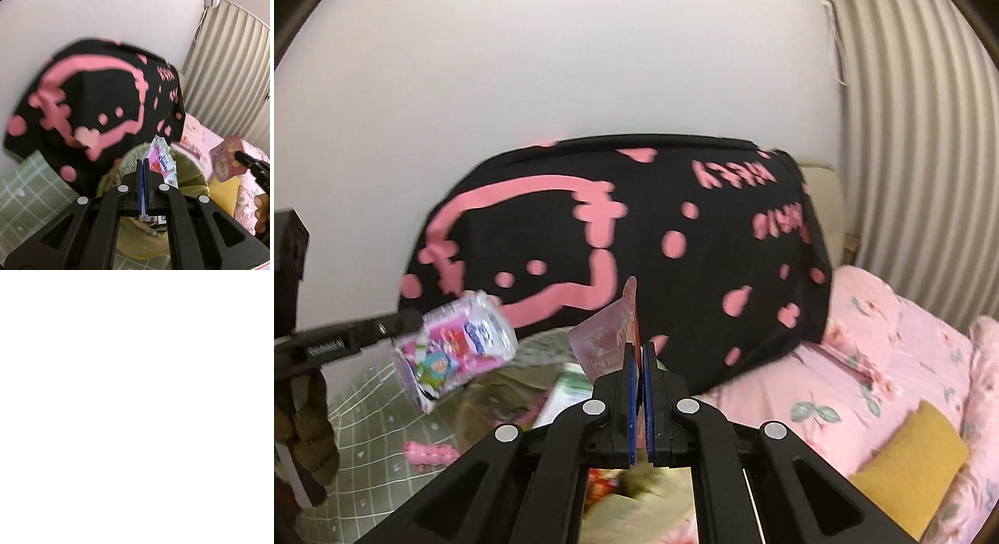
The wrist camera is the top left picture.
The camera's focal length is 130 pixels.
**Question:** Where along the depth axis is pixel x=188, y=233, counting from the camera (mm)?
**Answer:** Approximately 41 millimeters.

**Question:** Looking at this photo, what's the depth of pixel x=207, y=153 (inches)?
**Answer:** Approximately 41.3 inches.

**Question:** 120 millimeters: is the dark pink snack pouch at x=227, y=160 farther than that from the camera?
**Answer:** Yes.

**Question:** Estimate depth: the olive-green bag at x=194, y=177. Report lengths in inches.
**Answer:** Approximately 11.2 inches.

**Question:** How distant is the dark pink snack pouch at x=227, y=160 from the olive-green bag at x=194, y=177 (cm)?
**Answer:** Approximately 11.8 centimeters.

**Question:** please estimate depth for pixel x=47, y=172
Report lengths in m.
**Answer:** Approximately 0.188 meters.

